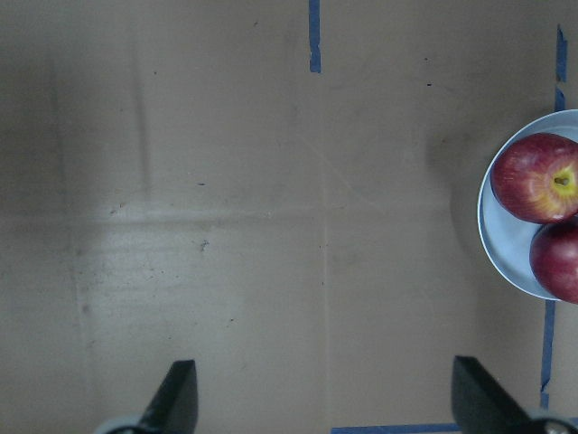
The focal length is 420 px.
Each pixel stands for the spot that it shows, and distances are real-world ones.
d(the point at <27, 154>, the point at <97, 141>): 69 millimeters.
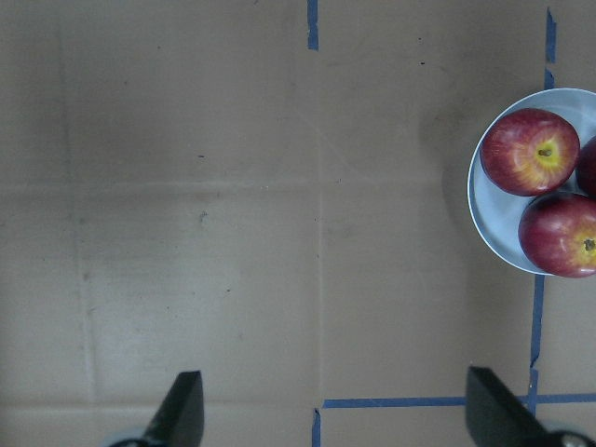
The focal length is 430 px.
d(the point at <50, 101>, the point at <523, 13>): 476 millimeters.
